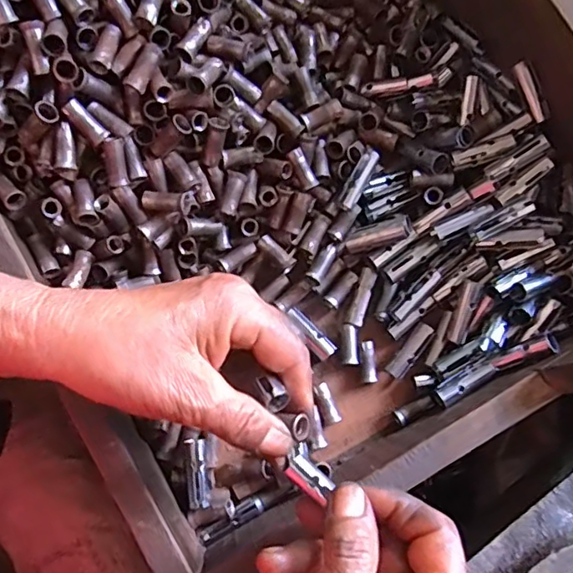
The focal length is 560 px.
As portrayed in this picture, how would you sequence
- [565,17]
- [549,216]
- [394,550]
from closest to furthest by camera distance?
[394,550]
[565,17]
[549,216]

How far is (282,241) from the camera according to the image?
33.9 centimetres

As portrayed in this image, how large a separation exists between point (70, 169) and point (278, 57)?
0.461 ft

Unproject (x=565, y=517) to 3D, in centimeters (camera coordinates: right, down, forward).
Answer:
(15.0, 12.4, 30.0)

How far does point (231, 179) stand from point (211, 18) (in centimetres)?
8.8

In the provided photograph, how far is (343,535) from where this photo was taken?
0.229m

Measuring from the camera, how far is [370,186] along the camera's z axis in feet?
1.118

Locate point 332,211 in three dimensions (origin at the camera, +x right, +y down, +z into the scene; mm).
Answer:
(28, -46, 343)

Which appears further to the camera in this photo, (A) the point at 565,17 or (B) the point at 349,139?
(B) the point at 349,139

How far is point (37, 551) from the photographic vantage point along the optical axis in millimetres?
321

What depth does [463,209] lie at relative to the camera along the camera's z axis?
32.8 centimetres

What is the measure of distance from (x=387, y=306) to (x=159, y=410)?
165mm

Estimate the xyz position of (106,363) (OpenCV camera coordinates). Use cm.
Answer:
(-7.2, 3.1, 22.3)

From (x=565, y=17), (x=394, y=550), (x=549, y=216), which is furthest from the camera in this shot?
(x=549, y=216)

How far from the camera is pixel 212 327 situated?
0.782 ft

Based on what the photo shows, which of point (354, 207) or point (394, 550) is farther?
point (354, 207)

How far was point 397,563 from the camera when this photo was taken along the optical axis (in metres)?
0.249

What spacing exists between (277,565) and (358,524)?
0.040 metres

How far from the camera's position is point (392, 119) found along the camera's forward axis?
0.353m

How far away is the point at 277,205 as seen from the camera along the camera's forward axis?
13.21 inches

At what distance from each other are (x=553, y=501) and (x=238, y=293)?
0.691ft

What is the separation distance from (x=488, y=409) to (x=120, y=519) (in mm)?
213
